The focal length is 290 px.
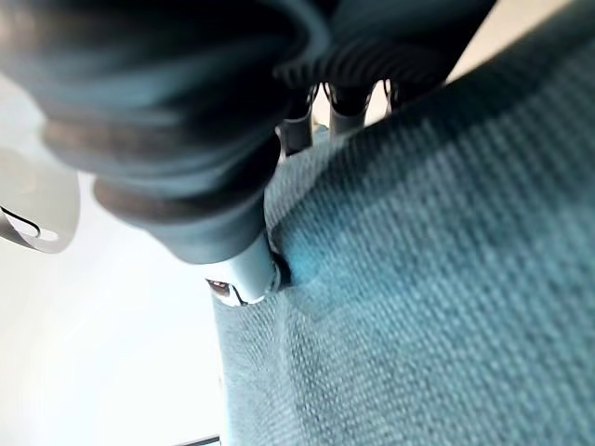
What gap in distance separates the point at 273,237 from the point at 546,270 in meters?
0.080

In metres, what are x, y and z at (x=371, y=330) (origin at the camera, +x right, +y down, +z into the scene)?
(0.027, 0.029, 0.091)

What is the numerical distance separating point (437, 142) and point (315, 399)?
0.090 metres

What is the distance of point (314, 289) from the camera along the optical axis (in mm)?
101

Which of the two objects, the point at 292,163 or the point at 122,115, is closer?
the point at 122,115

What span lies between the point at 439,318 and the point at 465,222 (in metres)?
0.026

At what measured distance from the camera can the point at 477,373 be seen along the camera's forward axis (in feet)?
0.233

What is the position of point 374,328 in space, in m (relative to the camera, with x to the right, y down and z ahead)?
(0.027, 0.028, 0.091)

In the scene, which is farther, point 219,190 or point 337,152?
point 337,152

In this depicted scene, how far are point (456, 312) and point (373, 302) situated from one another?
22 millimetres

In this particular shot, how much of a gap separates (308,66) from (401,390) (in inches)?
3.55

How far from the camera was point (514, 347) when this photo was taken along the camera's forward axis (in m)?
0.065

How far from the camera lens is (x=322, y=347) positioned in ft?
0.334

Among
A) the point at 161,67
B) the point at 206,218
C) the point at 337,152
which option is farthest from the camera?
the point at 337,152

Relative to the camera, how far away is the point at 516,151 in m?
0.063

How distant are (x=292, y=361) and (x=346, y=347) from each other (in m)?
0.026

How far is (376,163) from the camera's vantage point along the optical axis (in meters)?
0.084

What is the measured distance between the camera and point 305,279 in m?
0.103

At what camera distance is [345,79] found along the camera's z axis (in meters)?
0.077

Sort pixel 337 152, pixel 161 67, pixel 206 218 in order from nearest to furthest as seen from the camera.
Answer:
pixel 161 67 < pixel 206 218 < pixel 337 152

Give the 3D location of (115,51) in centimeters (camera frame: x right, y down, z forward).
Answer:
(-2.3, -2.5, 3.9)

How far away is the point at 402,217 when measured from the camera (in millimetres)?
80

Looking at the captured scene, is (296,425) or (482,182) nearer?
(482,182)
